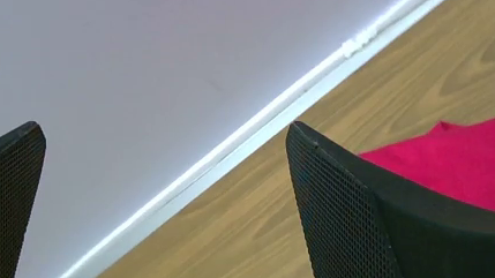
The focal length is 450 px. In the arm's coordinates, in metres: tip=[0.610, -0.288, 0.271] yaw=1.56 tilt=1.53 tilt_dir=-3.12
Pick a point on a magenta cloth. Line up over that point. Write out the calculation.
Magenta cloth: at (490, 165)
Spot straight below the gripper: (412, 270)
Offset right in the image ≈ 0.067 m
Offset up in the image ≈ 0.049 m
Image right, in the arm's axes = (cos(yaw), sin(yaw)) = (cos(1.56), sin(1.56)) = (0.011, 1.000)
Image up, in the arm's axes = (-sin(yaw), cos(yaw)) = (-1.000, 0.011)
Move = offset right × image right + offset up × image up = 0.067 × (0.011, 1.000) + 0.049 × (-1.000, 0.011) = (-0.048, 0.068) m
New position = tip + move = (0.610, -0.288) + (-0.048, 0.068) = (0.562, -0.220) m
Length of the move = √((-0.048)² + 0.068²) = 0.083 m
Lined up before moving (within 0.02 m)? 0.083 ≥ 0.02, so no
